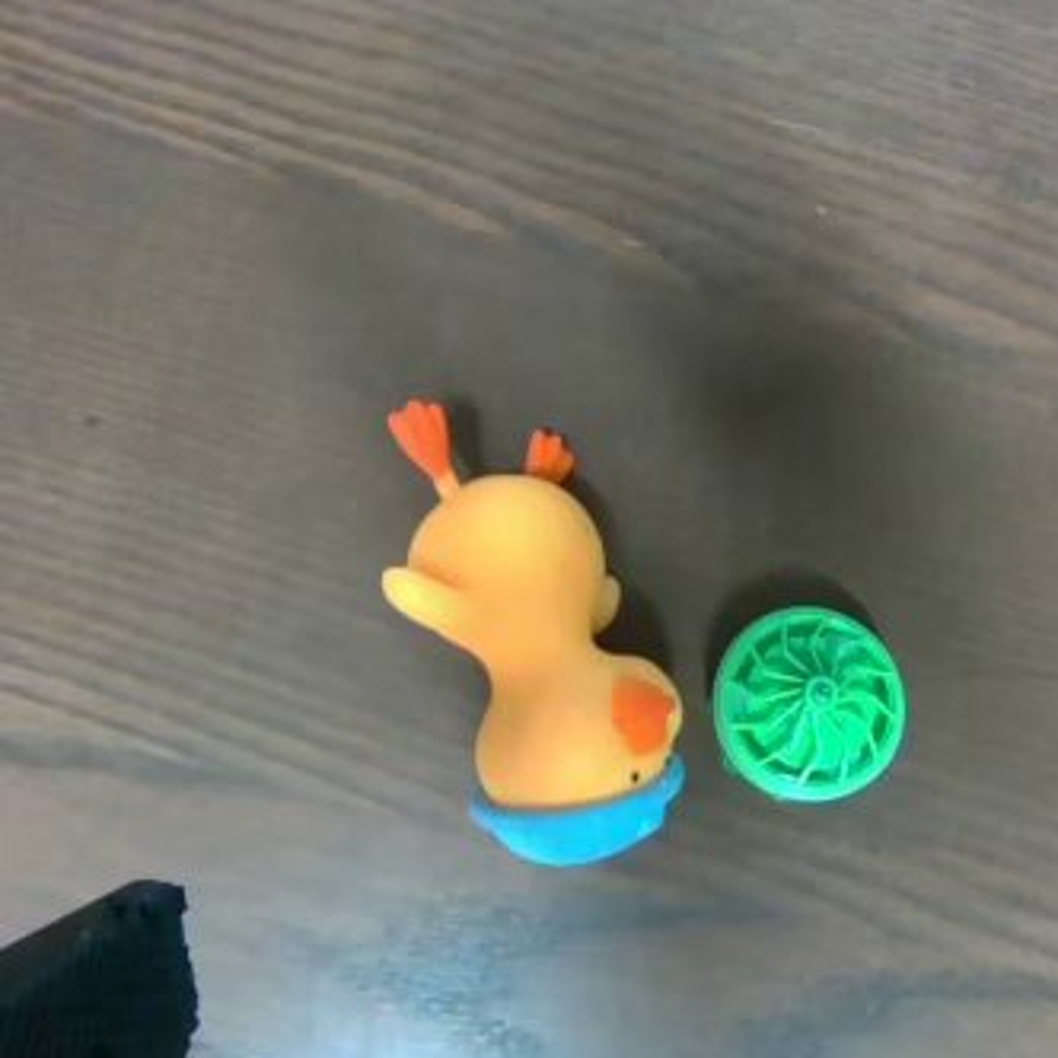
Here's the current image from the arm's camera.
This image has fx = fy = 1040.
Input: Sorting the orange rubber duck and the green ball by pixel x in ascending order, which comes first, the orange rubber duck or the green ball?
Output: the orange rubber duck
Input: Once the image is turned upside down by a half-turn rotation, is the green ball on the right or left of the orange rubber duck?
Output: left
